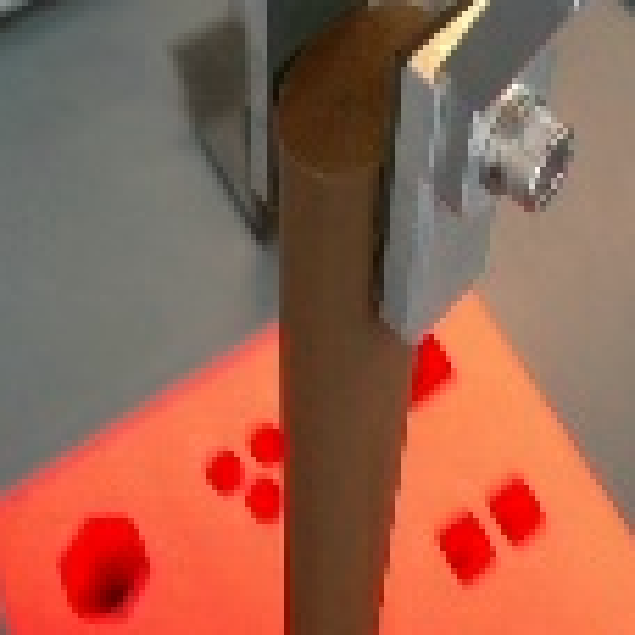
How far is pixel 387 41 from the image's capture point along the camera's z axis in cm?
13.8

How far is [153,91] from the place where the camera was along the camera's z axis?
0.554 metres

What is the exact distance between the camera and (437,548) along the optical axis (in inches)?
13.53

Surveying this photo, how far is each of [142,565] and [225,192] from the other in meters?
0.200

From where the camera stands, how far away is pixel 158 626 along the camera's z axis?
331mm

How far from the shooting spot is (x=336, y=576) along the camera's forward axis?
19.8 cm

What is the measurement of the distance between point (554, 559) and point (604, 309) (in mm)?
155

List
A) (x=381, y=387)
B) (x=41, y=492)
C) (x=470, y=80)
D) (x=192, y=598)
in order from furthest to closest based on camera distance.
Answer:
(x=41, y=492), (x=192, y=598), (x=381, y=387), (x=470, y=80)

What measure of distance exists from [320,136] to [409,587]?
232 millimetres

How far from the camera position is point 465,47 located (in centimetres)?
10.9

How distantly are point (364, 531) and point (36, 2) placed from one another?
0.498 meters

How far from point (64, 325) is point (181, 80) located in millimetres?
132

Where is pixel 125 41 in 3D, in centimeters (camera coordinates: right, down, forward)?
(-12.6, -13.5, 57.9)

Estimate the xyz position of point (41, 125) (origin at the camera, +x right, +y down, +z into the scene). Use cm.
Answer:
(-17.1, -8.9, 54.4)

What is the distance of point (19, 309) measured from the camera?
0.474 metres

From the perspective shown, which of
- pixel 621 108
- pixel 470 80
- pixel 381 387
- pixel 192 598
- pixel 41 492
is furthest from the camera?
pixel 621 108

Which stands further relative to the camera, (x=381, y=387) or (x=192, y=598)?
(x=192, y=598)

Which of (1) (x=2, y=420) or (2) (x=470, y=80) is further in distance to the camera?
(1) (x=2, y=420)

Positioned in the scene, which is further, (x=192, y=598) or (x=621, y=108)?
(x=621, y=108)

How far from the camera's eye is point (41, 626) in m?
0.332

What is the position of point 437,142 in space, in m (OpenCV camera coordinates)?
(0.015, -0.017, 0.112)

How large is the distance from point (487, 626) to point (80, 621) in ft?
0.514

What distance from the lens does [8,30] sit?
58.8 cm
